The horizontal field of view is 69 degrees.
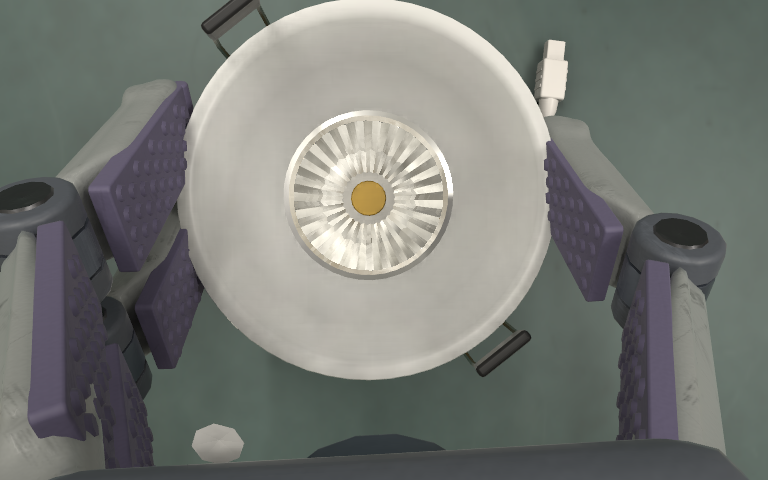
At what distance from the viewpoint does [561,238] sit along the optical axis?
0.394 feet

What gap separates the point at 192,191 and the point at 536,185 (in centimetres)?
7.8

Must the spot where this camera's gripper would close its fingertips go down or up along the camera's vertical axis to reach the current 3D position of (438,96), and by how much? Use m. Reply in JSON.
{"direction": "up", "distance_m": 0.023}

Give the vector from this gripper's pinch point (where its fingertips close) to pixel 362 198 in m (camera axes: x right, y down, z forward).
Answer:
(-0.003, 0.001, 0.035)

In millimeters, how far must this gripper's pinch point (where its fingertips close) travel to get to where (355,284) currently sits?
31

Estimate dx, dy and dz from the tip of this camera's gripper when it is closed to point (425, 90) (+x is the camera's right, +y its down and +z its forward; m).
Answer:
(0.014, -0.025, 0.011)

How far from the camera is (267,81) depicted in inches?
5.25

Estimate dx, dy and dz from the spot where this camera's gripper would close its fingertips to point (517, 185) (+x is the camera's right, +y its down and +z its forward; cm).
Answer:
(3.6, 0.0, 0.3)

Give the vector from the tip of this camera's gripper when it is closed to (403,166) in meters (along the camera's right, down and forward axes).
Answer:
(0.009, -0.008, 0.031)

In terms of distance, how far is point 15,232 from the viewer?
0.269 ft

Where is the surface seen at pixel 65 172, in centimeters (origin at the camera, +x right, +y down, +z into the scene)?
(-5.4, -1.1, 9.5)

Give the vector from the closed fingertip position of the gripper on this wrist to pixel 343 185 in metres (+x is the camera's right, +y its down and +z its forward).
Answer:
(-0.008, -0.003, 0.035)

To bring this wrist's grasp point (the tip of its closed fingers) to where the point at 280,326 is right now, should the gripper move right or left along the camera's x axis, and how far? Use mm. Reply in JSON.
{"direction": "left", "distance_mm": 21}

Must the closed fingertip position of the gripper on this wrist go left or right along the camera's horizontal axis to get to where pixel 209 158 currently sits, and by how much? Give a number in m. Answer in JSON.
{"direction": "left", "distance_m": 0.037}

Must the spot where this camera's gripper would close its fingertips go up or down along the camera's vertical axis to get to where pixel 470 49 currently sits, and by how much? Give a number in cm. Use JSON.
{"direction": "up", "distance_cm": 3.0}

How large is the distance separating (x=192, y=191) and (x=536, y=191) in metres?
0.078

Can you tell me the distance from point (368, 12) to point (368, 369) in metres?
0.081

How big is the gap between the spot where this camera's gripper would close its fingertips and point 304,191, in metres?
0.030

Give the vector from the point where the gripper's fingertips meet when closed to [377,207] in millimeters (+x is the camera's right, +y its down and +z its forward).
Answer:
(2, 3, 35)

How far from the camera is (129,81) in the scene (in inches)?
8.00
